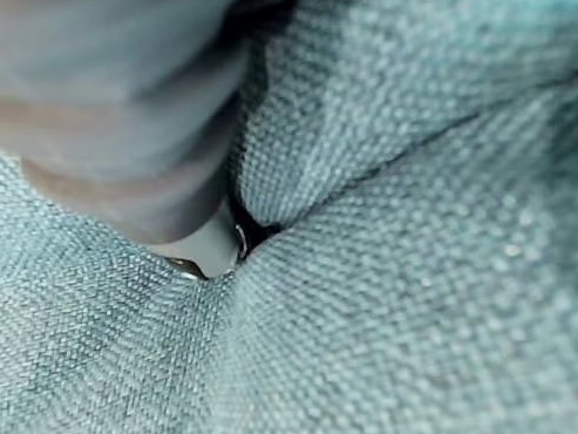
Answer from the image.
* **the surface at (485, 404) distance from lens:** 5 cm
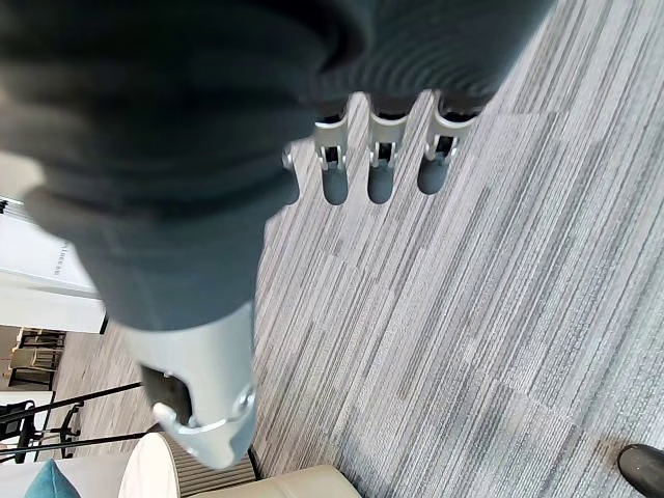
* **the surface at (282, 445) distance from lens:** 98 cm
